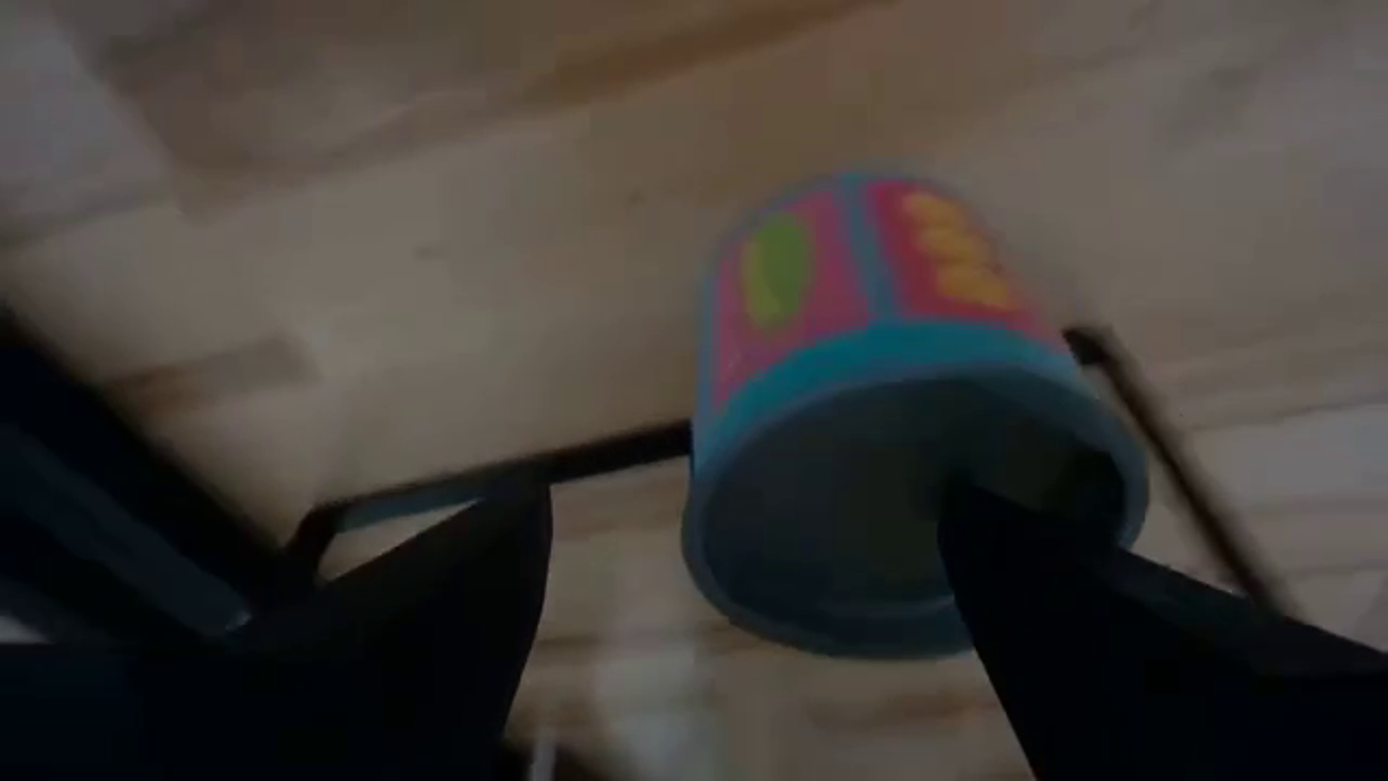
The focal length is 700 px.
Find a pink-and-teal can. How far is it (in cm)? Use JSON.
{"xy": [901, 413], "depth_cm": 9.5}
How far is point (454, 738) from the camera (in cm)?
7.2
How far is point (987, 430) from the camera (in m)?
0.098
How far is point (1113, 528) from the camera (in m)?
0.101
